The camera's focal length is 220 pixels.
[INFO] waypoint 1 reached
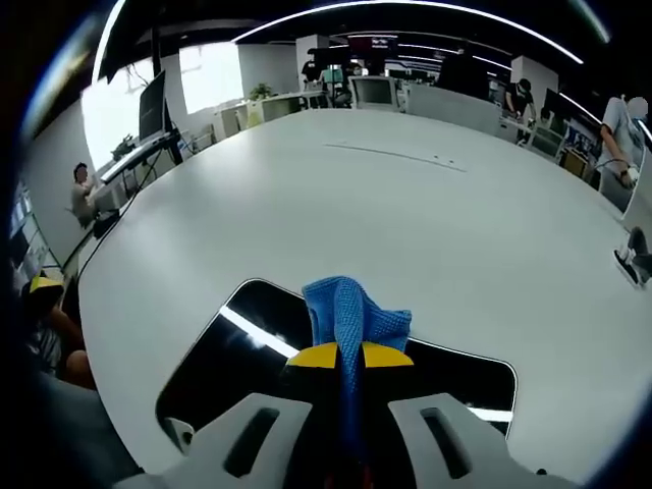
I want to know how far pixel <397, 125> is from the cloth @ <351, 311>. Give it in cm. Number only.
66.0

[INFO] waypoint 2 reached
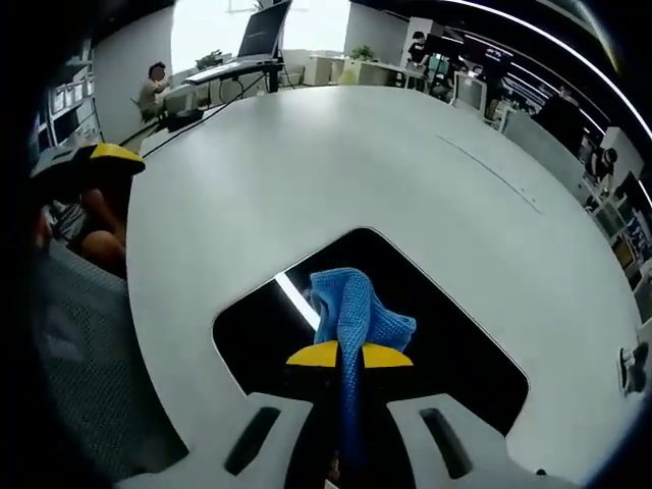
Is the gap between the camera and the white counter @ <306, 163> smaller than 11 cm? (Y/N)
N

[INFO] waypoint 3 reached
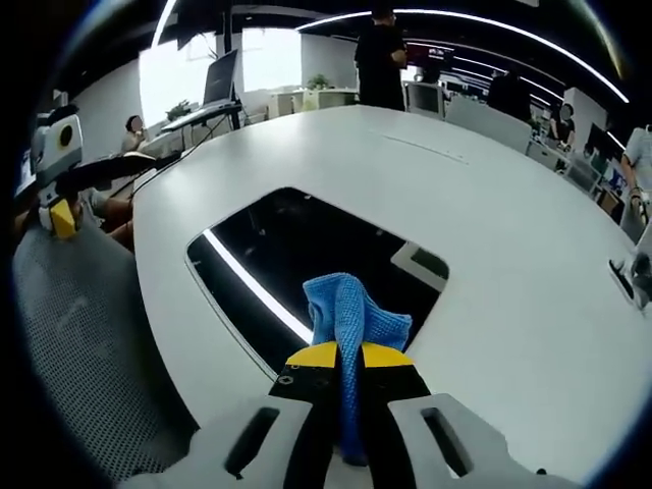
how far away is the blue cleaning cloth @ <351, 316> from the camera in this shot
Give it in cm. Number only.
11.1

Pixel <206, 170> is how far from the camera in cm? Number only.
36.2

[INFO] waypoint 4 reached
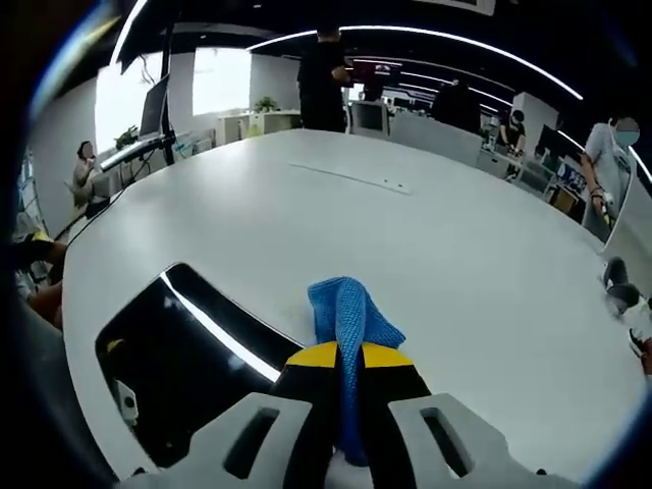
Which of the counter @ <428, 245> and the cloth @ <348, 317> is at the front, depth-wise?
cloth

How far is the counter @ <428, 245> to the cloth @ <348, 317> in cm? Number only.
19.9

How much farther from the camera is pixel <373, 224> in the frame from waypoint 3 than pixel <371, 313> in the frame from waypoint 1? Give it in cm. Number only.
9.5

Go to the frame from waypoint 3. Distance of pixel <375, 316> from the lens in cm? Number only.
11.7

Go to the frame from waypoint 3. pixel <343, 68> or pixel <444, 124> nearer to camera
pixel <444, 124>

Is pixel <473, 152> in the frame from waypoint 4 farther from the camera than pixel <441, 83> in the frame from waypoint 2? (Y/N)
N

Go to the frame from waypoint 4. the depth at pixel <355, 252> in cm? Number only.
24.6

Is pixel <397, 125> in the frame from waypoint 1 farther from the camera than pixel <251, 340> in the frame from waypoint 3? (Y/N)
Y

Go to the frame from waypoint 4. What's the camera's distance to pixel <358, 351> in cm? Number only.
9.5

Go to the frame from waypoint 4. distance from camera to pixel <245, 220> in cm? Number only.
28.3

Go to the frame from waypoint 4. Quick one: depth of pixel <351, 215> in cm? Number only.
31.3

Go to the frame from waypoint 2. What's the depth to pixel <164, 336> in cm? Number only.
11.2

